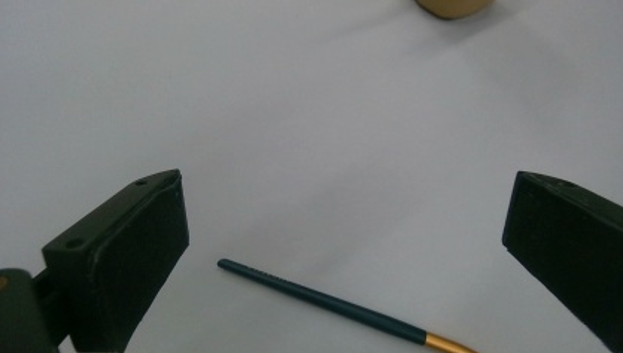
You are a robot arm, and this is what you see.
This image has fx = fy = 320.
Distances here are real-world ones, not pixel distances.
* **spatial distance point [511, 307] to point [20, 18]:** 38.5 cm
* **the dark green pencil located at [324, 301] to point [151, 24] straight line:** 24.2 cm
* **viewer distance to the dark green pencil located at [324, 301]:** 16.2 cm
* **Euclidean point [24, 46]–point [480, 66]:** 34.1 cm
